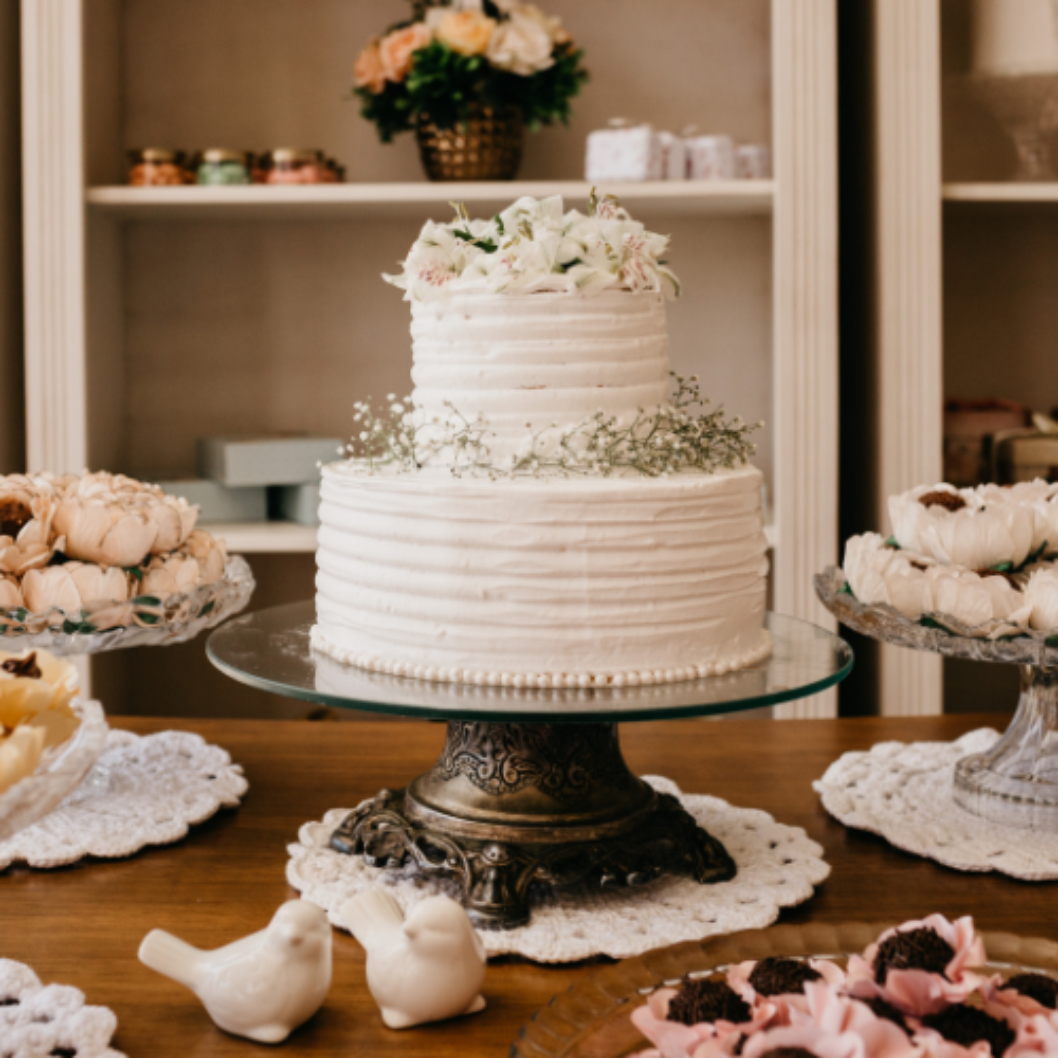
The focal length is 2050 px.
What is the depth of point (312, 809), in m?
1.222
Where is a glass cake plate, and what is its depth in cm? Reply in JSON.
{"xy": [409, 697], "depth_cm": 106.0}
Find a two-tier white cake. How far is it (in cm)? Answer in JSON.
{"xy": [542, 475], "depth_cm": 113.1}
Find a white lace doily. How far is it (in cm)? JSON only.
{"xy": [604, 910], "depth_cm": 107.8}
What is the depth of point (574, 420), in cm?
115.0
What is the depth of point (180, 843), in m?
1.168
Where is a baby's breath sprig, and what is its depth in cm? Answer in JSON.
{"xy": [555, 445], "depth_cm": 114.3}
